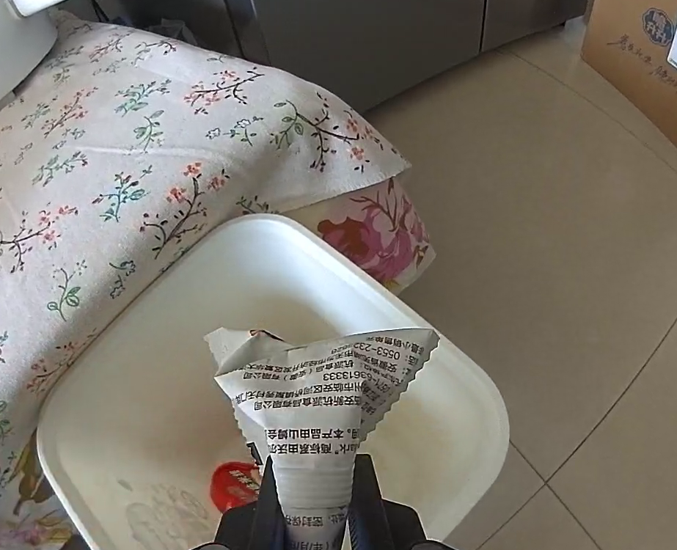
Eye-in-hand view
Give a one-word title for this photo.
Disposal

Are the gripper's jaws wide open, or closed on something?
They are closed on a printed wrapper.

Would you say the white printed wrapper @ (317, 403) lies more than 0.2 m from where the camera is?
no

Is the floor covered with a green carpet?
No, it's beige tile.

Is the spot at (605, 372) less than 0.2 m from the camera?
no

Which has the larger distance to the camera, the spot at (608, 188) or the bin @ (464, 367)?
the spot at (608, 188)

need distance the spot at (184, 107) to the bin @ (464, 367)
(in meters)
0.244 m

